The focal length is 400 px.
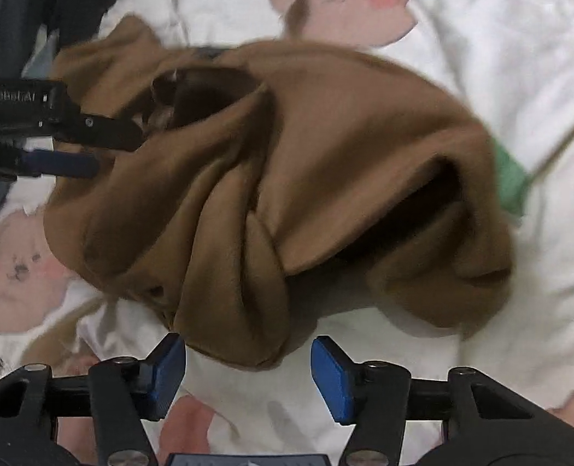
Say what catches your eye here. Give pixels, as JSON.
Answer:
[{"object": "brown garment", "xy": [338, 161]}]

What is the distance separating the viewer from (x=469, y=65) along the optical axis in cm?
28.2

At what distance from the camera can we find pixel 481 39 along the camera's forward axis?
28.8 cm

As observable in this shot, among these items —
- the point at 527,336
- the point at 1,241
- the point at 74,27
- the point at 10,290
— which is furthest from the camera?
the point at 74,27

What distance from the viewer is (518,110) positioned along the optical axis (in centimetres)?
25.4

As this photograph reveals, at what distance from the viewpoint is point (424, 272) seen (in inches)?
8.11

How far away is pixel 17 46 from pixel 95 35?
216 mm

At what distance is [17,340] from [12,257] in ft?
0.39

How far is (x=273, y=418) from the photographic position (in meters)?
0.24

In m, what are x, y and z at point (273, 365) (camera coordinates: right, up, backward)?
(-0.008, -0.086, -0.255)

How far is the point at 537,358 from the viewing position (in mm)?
197

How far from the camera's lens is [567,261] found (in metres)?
0.21

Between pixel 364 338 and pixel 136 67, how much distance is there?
1.123 ft

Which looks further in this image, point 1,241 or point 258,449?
point 1,241

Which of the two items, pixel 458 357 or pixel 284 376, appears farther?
pixel 284 376

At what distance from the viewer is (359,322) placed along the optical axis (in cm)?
24.4

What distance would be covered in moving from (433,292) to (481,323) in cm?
4.3

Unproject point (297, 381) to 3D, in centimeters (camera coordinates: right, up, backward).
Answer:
(0.7, -9.3, -24.5)
